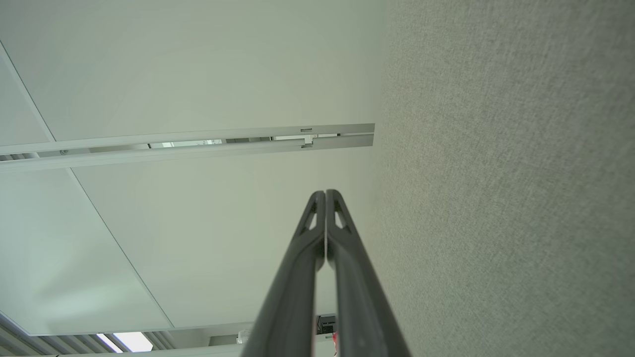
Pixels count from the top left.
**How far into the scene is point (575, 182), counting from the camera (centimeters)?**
11.6

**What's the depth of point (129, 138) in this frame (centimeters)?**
72.6

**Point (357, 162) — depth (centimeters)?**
83.0

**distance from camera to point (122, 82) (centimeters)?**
65.3

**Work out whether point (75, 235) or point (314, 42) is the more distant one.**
point (75, 235)

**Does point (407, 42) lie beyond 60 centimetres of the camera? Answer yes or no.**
no

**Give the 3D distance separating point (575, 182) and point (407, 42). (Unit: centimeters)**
23.4

